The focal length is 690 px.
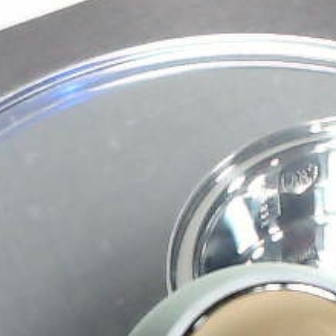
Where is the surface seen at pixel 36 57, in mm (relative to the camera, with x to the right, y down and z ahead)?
(-138, -117, 799)

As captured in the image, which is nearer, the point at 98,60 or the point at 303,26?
the point at 98,60

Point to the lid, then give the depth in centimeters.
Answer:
(12, 271), 53.4 centimeters

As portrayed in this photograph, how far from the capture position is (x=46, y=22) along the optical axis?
2.757ft

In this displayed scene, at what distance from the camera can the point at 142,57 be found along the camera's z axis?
0.709ft

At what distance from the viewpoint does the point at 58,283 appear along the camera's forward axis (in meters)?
0.541

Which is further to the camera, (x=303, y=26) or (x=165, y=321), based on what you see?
(x=303, y=26)

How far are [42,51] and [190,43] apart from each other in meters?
0.605

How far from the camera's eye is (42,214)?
0.561m

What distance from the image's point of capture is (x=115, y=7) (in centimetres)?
84.4

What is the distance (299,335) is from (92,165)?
1.425 ft

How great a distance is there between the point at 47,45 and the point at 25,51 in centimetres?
2.5

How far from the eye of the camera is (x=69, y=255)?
532 mm

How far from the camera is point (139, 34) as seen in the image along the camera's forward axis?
0.801 meters

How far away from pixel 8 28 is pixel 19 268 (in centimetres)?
38.3

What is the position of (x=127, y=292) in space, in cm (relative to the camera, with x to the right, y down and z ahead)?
(-3.0, 9.3, 52.4)

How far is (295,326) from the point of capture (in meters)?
0.109
